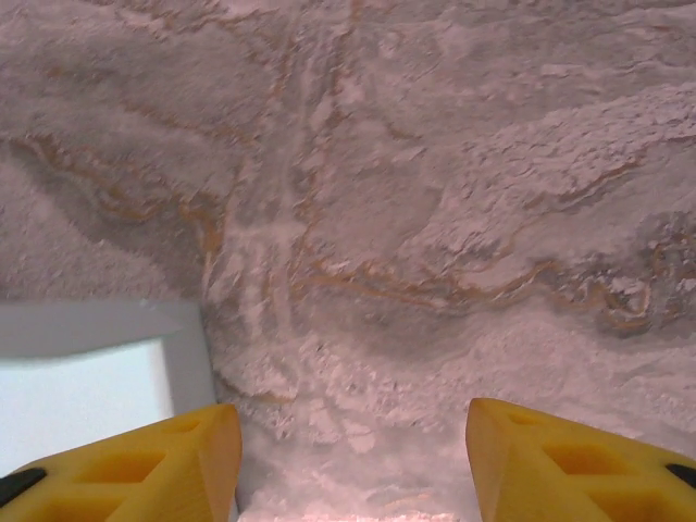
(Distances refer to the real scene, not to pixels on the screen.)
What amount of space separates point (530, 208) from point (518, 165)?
0.062 feet

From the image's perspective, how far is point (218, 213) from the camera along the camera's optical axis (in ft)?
0.668

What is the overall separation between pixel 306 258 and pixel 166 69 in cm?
12.1

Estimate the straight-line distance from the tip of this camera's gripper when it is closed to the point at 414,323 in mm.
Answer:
96

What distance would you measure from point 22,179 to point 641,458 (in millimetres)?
280

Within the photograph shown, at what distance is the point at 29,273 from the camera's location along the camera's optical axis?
219 millimetres

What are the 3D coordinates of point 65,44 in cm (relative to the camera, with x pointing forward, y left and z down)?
(22.3, 15.1, -11.6)

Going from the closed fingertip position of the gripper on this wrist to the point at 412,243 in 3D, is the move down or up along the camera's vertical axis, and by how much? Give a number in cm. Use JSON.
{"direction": "up", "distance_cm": 4.4}

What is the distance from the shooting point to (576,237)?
176 mm

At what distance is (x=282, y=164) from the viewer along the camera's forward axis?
0.200 metres

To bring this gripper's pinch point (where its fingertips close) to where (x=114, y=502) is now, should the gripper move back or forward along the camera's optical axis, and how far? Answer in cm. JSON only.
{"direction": "back", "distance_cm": 3.5}

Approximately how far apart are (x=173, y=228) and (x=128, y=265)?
30 millimetres

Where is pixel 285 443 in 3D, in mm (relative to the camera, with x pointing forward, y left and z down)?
(192, 29, 82)

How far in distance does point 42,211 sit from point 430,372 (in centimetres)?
21.2

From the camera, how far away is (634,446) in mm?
69

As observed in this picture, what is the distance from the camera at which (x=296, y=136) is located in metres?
0.199

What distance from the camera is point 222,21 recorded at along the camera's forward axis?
8.23 inches

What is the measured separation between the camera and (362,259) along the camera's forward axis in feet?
0.626

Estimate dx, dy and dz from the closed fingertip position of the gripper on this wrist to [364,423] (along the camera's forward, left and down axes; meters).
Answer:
(0.093, -0.006, 0.036)

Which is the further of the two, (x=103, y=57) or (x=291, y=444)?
(x=103, y=57)

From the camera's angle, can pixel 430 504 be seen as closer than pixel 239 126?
Yes

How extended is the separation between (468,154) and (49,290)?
218 mm

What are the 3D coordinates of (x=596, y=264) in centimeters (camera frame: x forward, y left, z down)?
(17.4, -10.2, 0.1)

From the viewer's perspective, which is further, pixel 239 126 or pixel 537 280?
pixel 239 126

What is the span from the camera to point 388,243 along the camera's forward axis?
189 millimetres
